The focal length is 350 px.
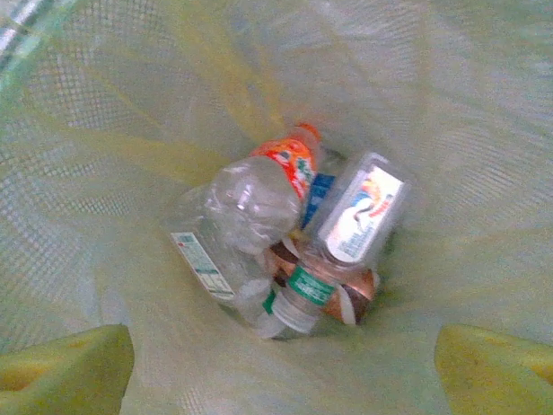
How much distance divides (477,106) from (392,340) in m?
0.170

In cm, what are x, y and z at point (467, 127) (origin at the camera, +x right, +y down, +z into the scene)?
(11.3, -4.8, 20.7)

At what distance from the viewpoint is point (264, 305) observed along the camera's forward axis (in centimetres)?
32.2

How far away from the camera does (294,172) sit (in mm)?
259

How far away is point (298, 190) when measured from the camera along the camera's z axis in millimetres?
258

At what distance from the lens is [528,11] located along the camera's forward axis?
0.462 ft

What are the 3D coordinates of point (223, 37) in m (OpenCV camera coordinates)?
(-0.031, -0.100, 0.206)

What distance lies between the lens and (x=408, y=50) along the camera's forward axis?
202 mm

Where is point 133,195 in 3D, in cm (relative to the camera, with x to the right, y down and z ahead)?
(-9.5, -0.8, 23.2)

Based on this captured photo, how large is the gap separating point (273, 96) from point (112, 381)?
234 mm

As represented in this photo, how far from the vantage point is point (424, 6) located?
0.172 m

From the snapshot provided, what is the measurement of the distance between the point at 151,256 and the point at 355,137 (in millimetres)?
205

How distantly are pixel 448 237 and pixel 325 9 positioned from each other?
0.172 meters

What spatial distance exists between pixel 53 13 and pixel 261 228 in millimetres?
162

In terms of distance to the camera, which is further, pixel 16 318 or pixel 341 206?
pixel 341 206

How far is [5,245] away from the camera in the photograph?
0.139 m

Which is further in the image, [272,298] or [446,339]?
[272,298]

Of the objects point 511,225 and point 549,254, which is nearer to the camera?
point 549,254

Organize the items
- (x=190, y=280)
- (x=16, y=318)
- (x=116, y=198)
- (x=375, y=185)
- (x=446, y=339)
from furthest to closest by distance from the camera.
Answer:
(x=190, y=280), (x=375, y=185), (x=116, y=198), (x=16, y=318), (x=446, y=339)

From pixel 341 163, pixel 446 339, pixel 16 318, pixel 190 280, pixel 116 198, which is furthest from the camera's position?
pixel 341 163

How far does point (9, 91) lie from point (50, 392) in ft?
0.418

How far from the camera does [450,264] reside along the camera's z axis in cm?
24.0

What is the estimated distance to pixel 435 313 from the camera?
0.238 metres
